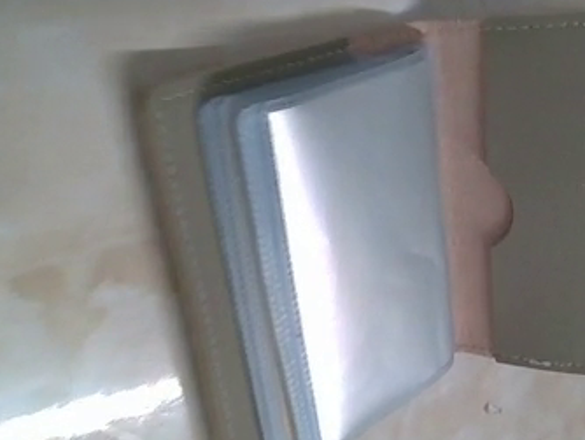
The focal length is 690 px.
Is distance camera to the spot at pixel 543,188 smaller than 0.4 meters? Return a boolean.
true
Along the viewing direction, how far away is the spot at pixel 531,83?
0.170 meters
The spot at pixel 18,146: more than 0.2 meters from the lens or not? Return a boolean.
false
